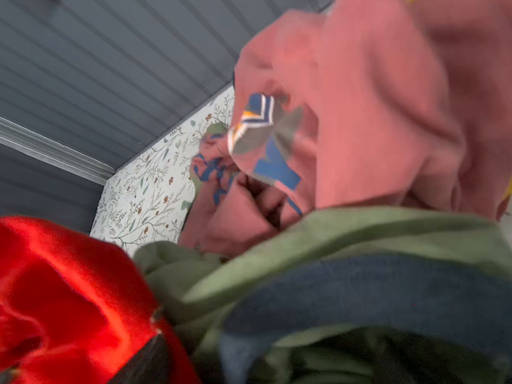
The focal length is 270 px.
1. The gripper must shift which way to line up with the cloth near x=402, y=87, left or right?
Right, judging by the image.
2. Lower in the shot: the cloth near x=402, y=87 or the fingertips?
The fingertips are lower in the shot.
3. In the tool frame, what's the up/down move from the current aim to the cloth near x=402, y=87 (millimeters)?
I'd say 78 millimetres up.
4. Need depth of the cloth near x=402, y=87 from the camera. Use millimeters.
Close to 87 millimetres.
